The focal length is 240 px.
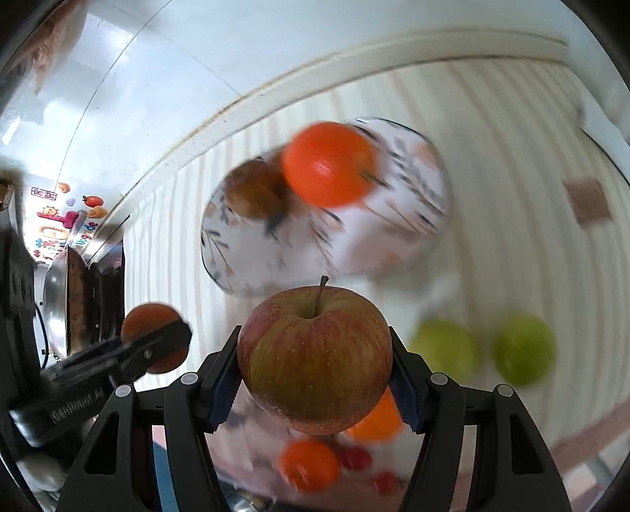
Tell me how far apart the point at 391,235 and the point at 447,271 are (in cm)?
6.0

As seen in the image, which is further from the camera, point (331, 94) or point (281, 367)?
point (331, 94)

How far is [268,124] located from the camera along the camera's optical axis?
0.996 feet

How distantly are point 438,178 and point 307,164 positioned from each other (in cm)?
11.1

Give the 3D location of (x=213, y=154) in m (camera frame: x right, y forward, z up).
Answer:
(-0.163, 0.348, 0.187)

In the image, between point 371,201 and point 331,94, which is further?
point 331,94

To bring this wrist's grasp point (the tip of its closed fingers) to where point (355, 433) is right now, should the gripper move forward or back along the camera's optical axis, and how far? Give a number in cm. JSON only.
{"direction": "forward", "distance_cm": 3.5}

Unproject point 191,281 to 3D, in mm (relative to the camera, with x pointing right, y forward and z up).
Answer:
(-179, 329, -21)

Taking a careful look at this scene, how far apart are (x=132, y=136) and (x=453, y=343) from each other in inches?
19.51

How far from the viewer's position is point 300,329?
79 mm

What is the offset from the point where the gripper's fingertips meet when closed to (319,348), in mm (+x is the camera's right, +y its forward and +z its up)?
(1, -55, 11)

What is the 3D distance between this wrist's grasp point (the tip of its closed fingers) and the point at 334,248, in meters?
0.117

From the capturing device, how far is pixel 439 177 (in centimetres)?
17.6

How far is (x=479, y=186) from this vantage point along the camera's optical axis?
0.598ft

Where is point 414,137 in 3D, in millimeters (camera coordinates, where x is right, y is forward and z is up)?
(94, 188, 120)

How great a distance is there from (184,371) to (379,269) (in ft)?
1.073

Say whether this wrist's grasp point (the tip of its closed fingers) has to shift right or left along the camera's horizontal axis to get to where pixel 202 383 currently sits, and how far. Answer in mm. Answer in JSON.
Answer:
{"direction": "left", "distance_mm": 39}

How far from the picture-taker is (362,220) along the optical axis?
22.2 cm

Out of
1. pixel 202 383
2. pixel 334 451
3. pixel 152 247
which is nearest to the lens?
pixel 202 383

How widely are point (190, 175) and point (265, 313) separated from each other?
38.4 cm

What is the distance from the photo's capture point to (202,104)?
0.270 meters

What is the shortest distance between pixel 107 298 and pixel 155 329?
0.511 meters

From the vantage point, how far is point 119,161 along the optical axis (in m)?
0.318

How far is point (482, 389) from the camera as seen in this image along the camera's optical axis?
0.527 feet

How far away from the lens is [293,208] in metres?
0.256

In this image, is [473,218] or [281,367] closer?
[281,367]

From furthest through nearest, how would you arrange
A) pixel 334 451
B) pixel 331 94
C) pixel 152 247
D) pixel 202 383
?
1. pixel 152 247
2. pixel 331 94
3. pixel 334 451
4. pixel 202 383
